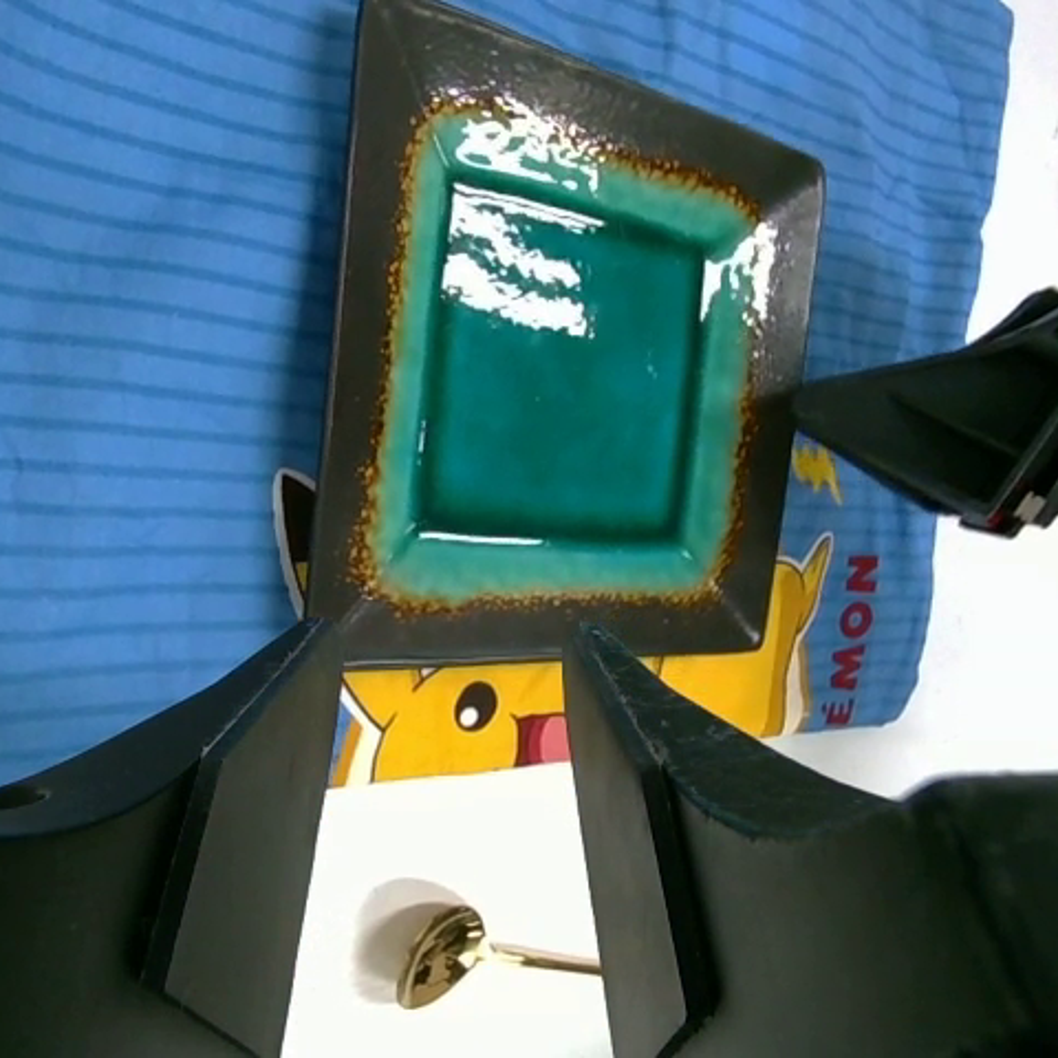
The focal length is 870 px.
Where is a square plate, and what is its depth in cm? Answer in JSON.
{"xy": [578, 254], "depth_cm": 31.2}
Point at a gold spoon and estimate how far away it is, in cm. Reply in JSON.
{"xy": [452, 946], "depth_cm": 32.3}
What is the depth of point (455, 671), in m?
0.317
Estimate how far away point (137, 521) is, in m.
0.250
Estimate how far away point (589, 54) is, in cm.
30.9
